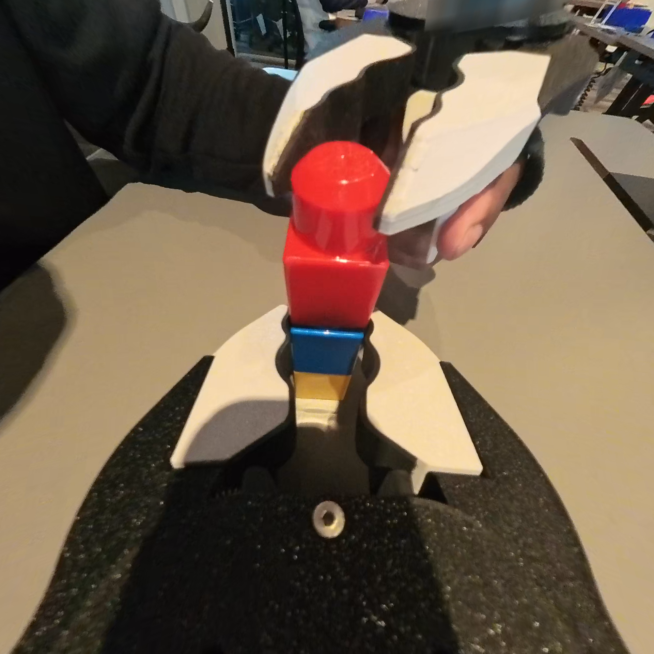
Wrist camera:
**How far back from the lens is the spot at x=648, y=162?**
43.0 centimetres, roughly.

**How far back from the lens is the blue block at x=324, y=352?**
12.3 centimetres, roughly.

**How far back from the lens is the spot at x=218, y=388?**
7.9 centimetres, roughly.

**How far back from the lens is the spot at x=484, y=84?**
8.1 centimetres, roughly.

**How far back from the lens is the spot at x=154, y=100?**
24.7 centimetres, roughly.

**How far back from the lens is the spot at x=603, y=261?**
28.0 centimetres, roughly.

